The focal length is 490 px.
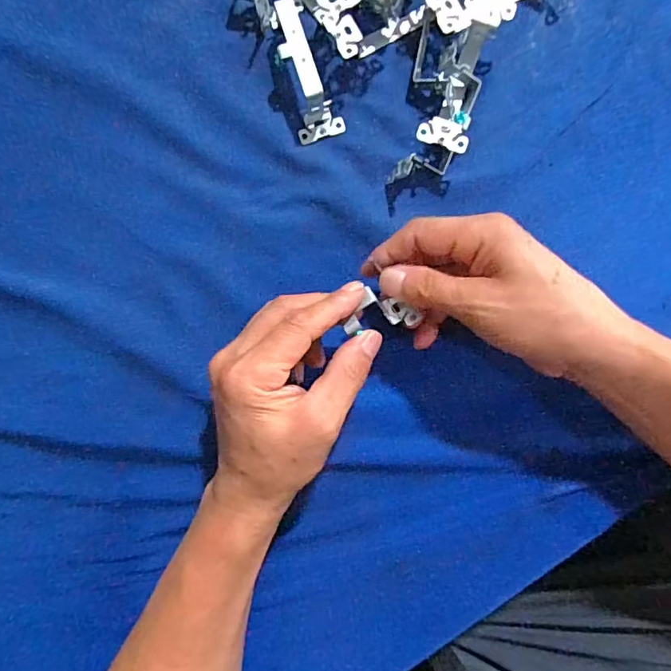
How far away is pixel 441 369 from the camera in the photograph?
13.58 inches

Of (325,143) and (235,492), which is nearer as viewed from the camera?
(235,492)

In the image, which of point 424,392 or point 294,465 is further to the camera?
point 424,392

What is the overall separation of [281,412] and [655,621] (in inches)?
12.88

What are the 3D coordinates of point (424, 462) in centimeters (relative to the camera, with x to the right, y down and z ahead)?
(6.1, 8.8, 34.6)

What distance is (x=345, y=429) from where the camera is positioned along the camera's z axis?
34.1 centimetres

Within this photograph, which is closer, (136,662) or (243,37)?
(136,662)

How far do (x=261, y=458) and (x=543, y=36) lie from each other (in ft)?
1.135

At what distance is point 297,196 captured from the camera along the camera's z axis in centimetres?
34.8

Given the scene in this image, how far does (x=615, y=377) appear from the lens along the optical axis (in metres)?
0.270

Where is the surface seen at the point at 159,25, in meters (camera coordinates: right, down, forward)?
(-0.128, -0.226, 0.349)

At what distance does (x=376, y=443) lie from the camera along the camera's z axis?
1.129ft

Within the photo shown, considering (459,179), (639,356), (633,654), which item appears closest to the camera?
(639,356)

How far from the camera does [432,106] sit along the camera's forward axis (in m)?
0.348

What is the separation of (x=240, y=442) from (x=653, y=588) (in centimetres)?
32.9

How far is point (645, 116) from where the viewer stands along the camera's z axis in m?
0.345

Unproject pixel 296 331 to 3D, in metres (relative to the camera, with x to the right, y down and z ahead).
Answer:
(-0.021, -0.002, 0.264)

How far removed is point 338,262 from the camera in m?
0.344

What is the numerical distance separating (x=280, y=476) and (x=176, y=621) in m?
0.102

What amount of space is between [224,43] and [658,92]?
308mm

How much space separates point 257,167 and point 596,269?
247 mm

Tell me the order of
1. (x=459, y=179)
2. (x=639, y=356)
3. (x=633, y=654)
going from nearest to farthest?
(x=639, y=356) < (x=459, y=179) < (x=633, y=654)

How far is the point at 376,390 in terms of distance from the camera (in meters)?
0.344
